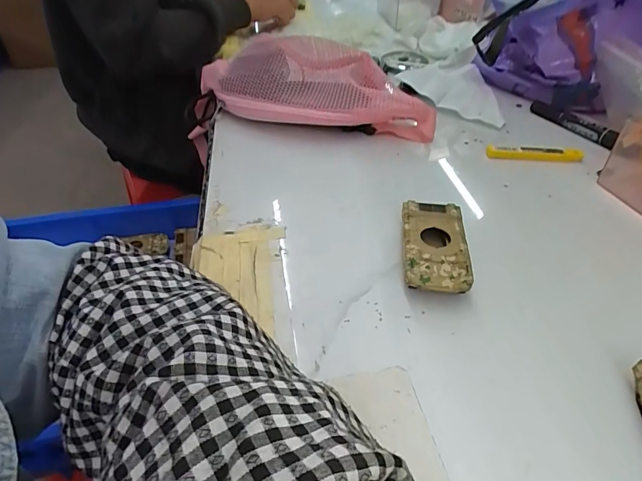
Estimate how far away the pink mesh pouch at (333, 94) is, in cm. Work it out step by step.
Edge pixels: (201, 78), (435, 109)
Actual size across the line of sight ≈ 29.4 cm
Apparent size = sqrt((435 - 201)^2 + (109 - 78)^2) = 236 px
Focal length ≈ 410 px
Distance = focal length * actual size / apparent size = 410 * 29.4 / 236 = 51.1 cm
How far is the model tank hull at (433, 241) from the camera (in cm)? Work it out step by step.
Edge pixels: (438, 203), (439, 292)
Actual size across the line of sight ≈ 7.3 cm
Apparent size = sqrt((439 - 438)^2 + (292 - 203)^2) = 89 px
Distance = focal length * actual size / apparent size = 410 * 7.3 / 89 = 33.6 cm
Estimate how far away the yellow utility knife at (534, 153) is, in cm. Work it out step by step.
Edge pixels: (485, 152), (583, 156)
Actual size across the line of sight ≈ 11.0 cm
Apparent size = sqrt((583 - 485)^2 + (156 - 152)^2) = 98 px
Distance = focal length * actual size / apparent size = 410 * 11.0 / 98 = 46.0 cm
